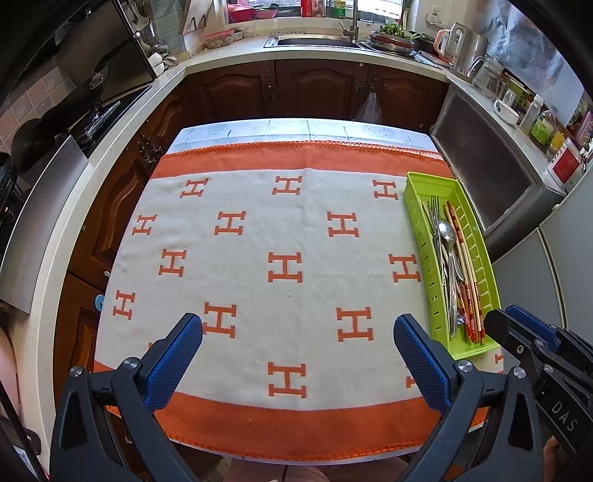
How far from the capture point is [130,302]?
0.282 metres

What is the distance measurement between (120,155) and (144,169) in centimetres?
12.0

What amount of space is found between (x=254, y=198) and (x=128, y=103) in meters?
0.602

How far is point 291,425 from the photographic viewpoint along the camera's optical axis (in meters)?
0.212

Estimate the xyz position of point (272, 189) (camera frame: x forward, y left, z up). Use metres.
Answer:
(0.375, 0.039, 0.105)

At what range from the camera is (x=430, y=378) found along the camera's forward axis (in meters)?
0.068

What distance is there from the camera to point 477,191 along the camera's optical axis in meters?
0.612

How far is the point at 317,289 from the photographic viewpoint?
11.58 inches

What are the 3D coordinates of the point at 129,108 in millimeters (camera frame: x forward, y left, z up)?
(433, 486, 418)

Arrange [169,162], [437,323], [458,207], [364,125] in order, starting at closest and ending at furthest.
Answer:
1. [437,323]
2. [458,207]
3. [169,162]
4. [364,125]

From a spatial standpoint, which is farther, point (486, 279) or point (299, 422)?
point (486, 279)

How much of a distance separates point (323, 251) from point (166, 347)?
26.2cm

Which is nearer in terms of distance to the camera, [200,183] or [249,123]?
[200,183]

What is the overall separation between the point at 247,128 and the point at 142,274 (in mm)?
391

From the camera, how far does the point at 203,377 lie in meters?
0.239

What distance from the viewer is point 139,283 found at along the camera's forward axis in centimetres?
29.7

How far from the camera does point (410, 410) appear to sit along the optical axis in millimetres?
212

